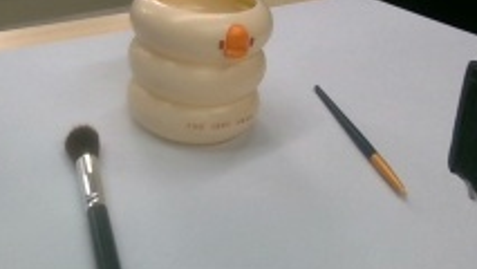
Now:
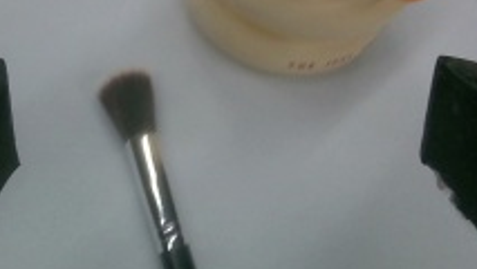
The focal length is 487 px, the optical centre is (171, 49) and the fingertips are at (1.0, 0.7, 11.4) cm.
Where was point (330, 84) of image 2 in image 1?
[226, 153]
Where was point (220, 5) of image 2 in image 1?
[149, 94]
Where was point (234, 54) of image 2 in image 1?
[158, 130]
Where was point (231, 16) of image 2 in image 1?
[153, 98]
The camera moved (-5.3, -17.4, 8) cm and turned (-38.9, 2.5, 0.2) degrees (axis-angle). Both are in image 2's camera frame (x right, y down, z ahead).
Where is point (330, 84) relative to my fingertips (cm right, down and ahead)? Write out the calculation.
Match in image 1: (226, 153)
Lens distortion: small
With the camera's turn undone = (226, 153) rotated by (38.9, -2.5, -0.2) degrees = (208, -197)
Parallax in y = -197 − 84 = -281 px
Pixels from centre = -197 − 49 = -246 px
Depth = (focal length × move down − pixels from centre × move ahead) ÷ parallax = (487 × (-17.4) − (-246) × 8) ÷ (-281) = (-8473.8 − (-1968)) ÷ (-281) = -6505.8 ÷ (-281) = 23.2 cm
Right of the camera = (x − centre x) × depth ÷ focal length = (330 − 171) × 23.2 ÷ 487 = 7.6 cm
Down from the camera = (y − centre y) × depth ÷ focal length = (84 − 49) × 23.2 ÷ 487 = 1.7 cm
Offset = (right, down, depth) − fingertips = (7.6, 1.7, 23.2) − (1.0, 0.7, 11.4) = (6.6, 1.0, 11.8) cm
Is that point where the fingertips would close? no
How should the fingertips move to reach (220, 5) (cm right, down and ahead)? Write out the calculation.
Match in image 1: (149, 94)
Lens distortion: small
With the camera's turn undone = (149, 94) rotated by (38.9, -2.5, -0.2) degrees = (120, -275)
Parallax in y = -275 − 5 = -280 px
Pixels from centre = -275 − 49 = -324 px
Depth = (focal length × move down − pixels from centre × move ahead) ÷ parallax = (487 × (-17.4) − (-324) × 8) ÷ (-280) = (-8473.8 − (-2592)) ÷ (-280) = -5881.8 ÷ (-280) = 21.0 cm
Right of the camera = (x − centre x) × depth ÷ focal length = (220 − 171) × 21.0 ÷ 487 = 2.1 cm
Down from the camera = (y − centre y) × depth ÷ focal length = (5 − 49) × 21.0 ÷ 487 = -1.9 cm
Offset = (right, down, depth) − fingertips = (2.1, -1.9, 21.0) − (1.0, 0.7, 11.4) = (1.1, -2.6, 9.6) cm
Is that point where the fingertips would close? no
